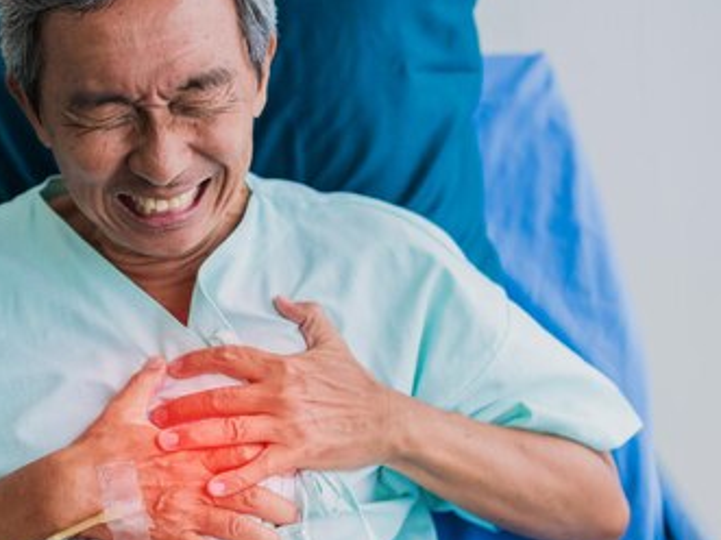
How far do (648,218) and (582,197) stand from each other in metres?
0.43

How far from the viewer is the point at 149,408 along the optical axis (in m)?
1.49

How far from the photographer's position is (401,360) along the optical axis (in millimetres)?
1581

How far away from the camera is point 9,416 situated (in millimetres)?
1505

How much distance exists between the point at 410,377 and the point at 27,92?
1.52 feet

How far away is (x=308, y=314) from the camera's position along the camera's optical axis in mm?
1543

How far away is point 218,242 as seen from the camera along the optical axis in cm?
161

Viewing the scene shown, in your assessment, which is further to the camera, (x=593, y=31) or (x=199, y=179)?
(x=593, y=31)

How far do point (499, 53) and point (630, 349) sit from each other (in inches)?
23.0

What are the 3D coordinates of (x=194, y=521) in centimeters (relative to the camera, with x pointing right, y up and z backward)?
(-15, -23, -145)

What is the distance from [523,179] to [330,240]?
16.8 inches

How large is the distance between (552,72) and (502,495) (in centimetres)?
69

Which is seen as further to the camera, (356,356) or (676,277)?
(676,277)

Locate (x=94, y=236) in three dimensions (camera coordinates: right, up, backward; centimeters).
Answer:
(-27, 3, -162)

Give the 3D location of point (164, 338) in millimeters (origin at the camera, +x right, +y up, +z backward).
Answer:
(-190, -66, -1548)

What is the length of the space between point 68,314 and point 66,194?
19 centimetres

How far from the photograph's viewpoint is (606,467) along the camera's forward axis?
1615mm

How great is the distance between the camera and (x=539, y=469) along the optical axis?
156cm

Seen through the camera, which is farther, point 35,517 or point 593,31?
point 593,31

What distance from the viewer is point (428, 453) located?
4.93 ft

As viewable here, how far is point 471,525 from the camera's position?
66.7 inches
